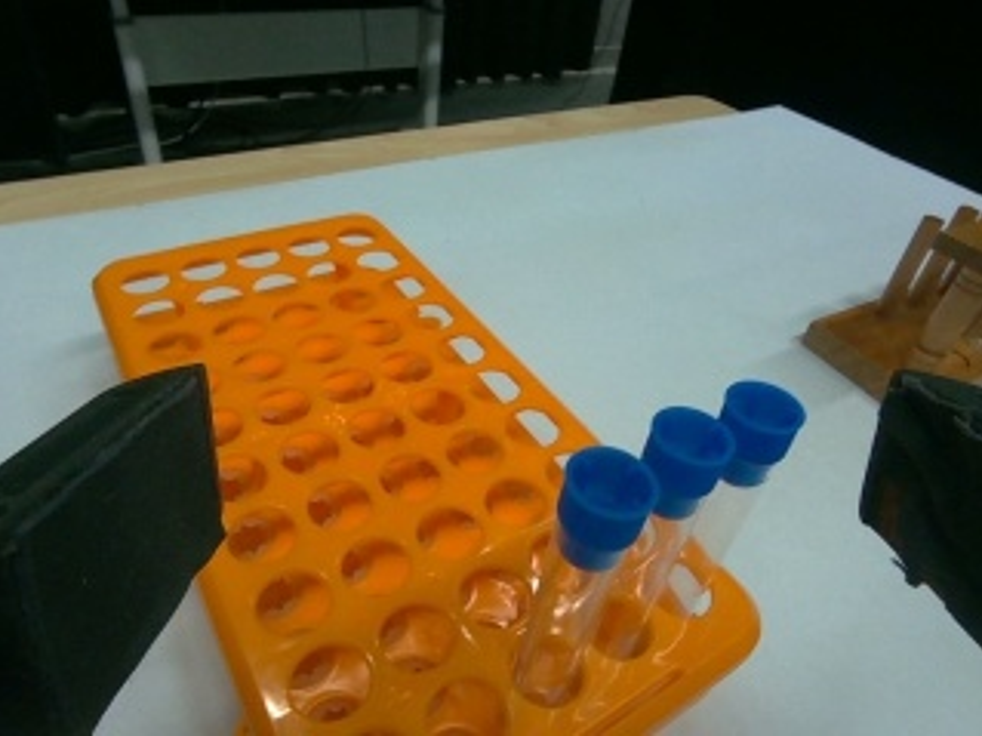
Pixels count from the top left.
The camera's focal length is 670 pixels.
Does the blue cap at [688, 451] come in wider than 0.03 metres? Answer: No
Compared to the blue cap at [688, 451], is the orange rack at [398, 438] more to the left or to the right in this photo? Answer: Left
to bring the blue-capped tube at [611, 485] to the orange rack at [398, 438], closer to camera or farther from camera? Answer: Farther
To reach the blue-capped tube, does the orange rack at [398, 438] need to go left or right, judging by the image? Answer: Right
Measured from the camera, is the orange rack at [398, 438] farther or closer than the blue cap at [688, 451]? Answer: Farther
